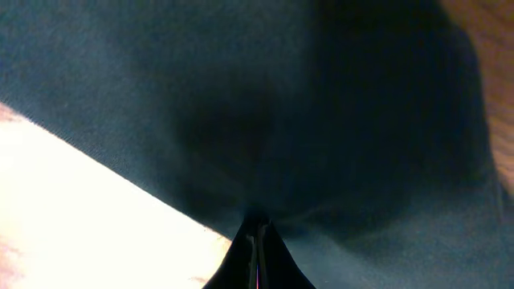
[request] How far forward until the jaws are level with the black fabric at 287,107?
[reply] 1.0 centimeters
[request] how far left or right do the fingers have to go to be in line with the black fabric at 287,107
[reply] Right: 1.1 centimeters
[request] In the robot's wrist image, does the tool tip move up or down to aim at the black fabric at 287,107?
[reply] Up
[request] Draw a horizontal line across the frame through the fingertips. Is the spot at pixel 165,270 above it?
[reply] No
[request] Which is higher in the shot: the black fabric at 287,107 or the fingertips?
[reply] The black fabric at 287,107
